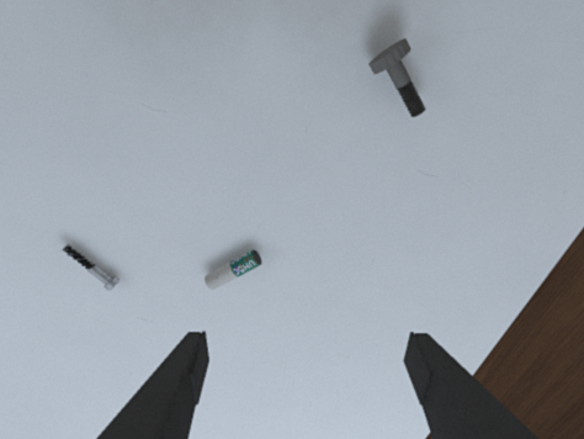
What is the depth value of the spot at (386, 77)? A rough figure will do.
21 cm

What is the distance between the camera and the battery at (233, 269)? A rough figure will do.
26 cm

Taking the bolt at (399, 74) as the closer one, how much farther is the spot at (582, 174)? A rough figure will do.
4 cm

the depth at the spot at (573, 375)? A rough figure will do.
162 cm

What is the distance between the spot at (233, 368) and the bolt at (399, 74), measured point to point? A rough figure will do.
31 cm

